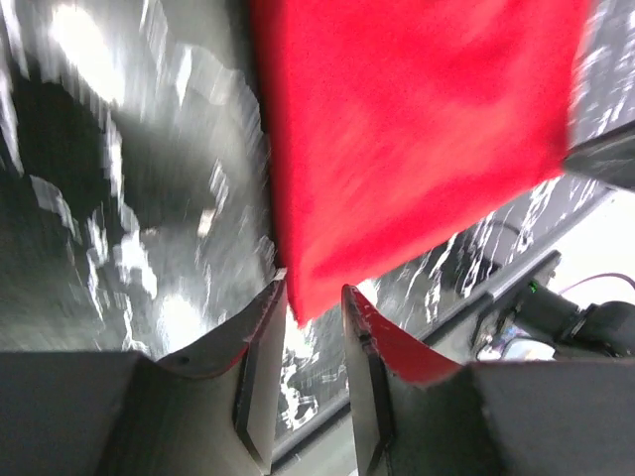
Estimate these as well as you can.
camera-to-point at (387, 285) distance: 0.284 metres
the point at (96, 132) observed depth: 0.123 metres
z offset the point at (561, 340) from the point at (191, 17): 0.322 metres
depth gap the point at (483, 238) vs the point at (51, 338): 0.218 metres
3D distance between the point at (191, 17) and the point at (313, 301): 0.137 metres
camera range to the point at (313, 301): 0.205 metres
